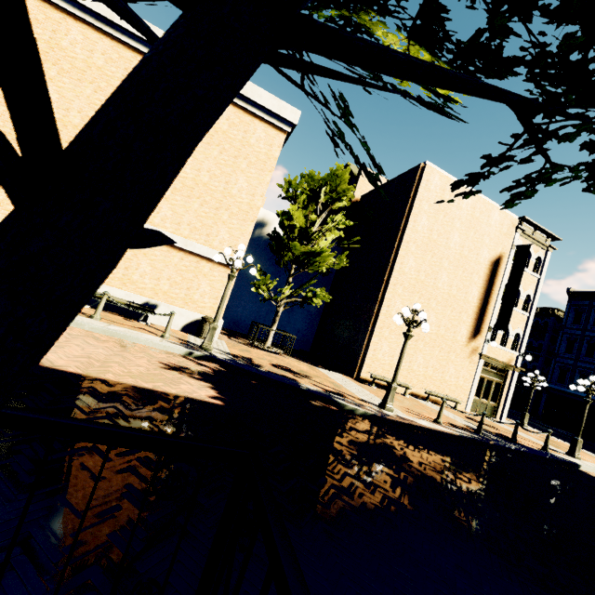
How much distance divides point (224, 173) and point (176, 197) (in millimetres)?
2184

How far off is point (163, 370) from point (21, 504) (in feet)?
14.5

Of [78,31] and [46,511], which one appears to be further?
[78,31]

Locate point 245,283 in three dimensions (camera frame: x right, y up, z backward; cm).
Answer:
(-330, 92, -1903)

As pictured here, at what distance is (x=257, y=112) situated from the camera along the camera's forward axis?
12.4 m

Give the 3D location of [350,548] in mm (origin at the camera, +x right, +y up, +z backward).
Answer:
(534, -2548, -3025)

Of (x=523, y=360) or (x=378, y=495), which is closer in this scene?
(x=378, y=495)

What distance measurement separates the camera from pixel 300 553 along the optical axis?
2738 millimetres

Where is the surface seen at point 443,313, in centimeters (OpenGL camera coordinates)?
(797, -89, -1620)

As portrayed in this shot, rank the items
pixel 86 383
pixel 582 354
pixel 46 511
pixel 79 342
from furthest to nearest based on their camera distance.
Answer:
pixel 582 354 > pixel 79 342 > pixel 86 383 > pixel 46 511

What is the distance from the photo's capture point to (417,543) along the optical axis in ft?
11.4

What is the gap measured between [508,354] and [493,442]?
9.84m

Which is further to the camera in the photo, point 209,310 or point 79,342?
point 209,310

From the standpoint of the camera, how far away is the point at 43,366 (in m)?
4.81

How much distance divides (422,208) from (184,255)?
12.0m

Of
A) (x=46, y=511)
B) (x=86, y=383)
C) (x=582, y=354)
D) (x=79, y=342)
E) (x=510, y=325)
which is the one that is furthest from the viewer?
(x=582, y=354)

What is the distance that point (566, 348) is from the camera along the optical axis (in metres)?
29.5

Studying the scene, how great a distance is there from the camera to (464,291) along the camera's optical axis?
54.5 feet

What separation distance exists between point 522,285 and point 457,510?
713 inches

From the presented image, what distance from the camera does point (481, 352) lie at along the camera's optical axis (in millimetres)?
17172

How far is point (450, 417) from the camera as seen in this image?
1274cm

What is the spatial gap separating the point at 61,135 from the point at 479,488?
15.8 metres

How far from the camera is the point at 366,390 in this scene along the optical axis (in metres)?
12.3
